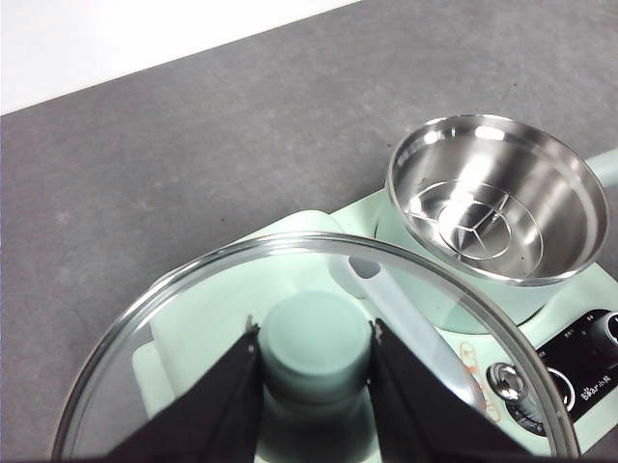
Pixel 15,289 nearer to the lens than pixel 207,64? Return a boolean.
true
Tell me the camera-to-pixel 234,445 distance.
0.084 m
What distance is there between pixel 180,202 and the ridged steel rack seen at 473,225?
0.301 m
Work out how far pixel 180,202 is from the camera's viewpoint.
0.477 m
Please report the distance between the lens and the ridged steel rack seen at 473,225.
0.383 m
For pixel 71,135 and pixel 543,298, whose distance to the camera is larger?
pixel 71,135
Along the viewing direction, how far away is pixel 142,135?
0.533 m
